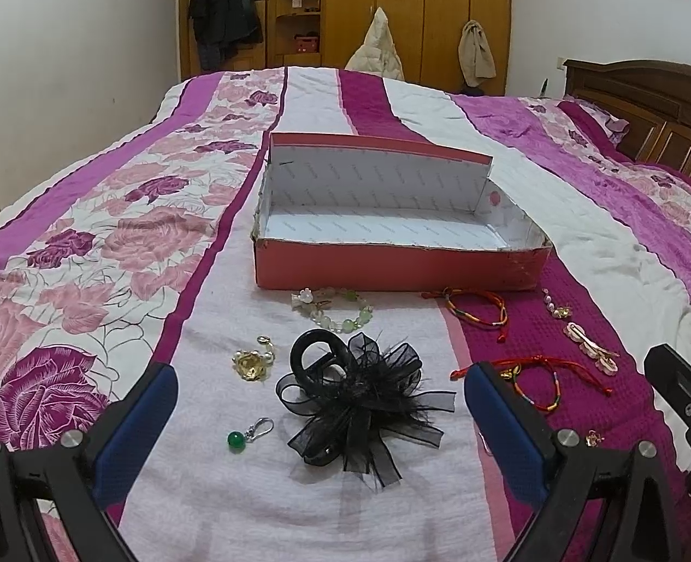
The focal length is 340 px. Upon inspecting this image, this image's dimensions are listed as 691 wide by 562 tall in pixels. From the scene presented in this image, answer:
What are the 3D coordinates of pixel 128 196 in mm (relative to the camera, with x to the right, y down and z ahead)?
(-292, -114, 375)

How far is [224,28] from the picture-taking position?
2172mm

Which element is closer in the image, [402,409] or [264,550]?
[264,550]

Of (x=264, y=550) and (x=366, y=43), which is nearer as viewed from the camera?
(x=264, y=550)

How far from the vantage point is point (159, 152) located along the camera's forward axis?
1.820 ft

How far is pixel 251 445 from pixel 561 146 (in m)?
1.400

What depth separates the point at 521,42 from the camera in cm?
191.7

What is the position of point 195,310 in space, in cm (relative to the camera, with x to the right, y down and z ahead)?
(-11.2, 2.3, 23.3)

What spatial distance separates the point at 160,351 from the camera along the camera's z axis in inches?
7.80

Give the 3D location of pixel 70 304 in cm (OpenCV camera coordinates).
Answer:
(-23.2, 2.2, 21.5)

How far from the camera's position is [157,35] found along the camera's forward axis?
192.1 centimetres

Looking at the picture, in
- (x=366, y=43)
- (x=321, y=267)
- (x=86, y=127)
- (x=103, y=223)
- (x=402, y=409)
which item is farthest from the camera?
(x=366, y=43)

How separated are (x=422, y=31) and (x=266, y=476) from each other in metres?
2.873

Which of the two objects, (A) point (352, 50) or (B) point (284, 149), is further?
(A) point (352, 50)

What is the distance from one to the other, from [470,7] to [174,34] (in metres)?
2.647

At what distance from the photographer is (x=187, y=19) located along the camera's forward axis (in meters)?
2.177

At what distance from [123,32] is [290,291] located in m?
2.605

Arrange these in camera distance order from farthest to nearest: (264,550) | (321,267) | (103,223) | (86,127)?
(86,127), (103,223), (321,267), (264,550)

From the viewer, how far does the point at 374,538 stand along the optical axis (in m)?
0.127

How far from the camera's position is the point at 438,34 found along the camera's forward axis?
2066 millimetres

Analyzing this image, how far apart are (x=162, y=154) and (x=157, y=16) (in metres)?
2.633

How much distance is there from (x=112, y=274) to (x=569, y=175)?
92.6cm

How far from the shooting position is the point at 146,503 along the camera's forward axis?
121mm
